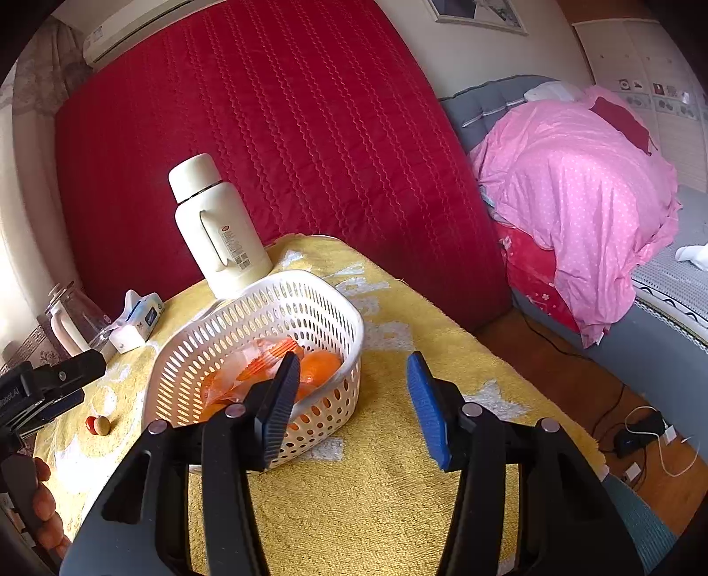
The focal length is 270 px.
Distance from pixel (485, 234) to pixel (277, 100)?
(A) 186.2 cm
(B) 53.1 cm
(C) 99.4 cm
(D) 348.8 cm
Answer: (C)
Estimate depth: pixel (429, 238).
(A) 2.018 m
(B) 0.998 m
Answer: (B)
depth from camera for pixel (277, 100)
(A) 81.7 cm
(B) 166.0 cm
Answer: (A)
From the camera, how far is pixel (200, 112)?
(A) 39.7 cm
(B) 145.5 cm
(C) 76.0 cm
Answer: (C)
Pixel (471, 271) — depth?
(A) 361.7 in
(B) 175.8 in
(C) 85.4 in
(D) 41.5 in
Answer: (D)
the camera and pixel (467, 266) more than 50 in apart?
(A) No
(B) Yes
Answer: (A)
